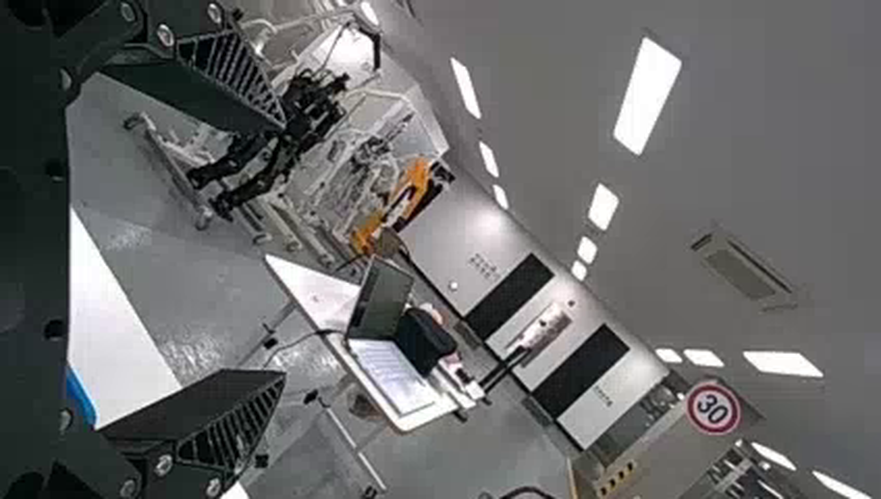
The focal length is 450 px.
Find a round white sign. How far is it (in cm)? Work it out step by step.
Pixel: (713, 404)
Endpoints: (688, 408), (740, 408)
Size in the image = 740 - 688 = 52 px
Physical size: about 46.9 cm
Depth = focal length * physical size / size in the image = 450 * 46.9 / 52 = 405.9 cm
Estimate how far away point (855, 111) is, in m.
1.98
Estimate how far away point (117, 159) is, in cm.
278.9
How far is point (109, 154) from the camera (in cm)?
274.3
